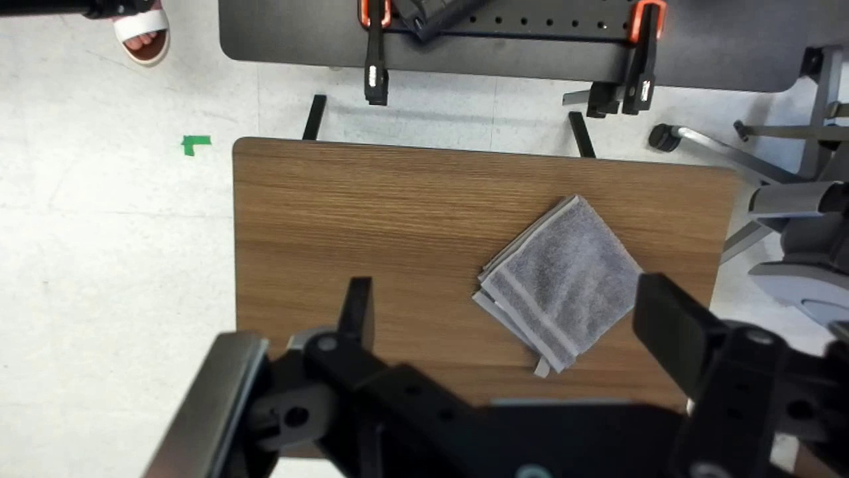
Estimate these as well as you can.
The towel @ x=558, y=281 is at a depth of 61.4 cm.
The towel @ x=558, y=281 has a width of 17.4 cm.
